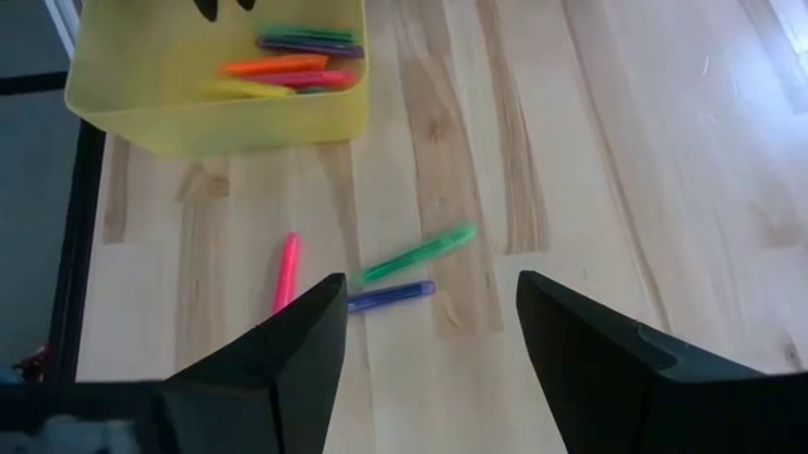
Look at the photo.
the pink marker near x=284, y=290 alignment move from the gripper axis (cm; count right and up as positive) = [-8.7, -7.9]
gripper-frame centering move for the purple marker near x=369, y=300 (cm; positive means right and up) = [-3.1, -8.4]
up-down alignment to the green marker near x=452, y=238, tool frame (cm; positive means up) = -5.0
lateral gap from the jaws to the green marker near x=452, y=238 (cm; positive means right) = +2.4
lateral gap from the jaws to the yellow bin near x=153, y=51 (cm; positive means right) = -20.6
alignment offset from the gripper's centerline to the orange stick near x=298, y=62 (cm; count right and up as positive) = [-9.1, +6.2]
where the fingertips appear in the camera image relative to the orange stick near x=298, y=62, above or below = below
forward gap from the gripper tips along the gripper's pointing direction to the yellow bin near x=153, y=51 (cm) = 25.3
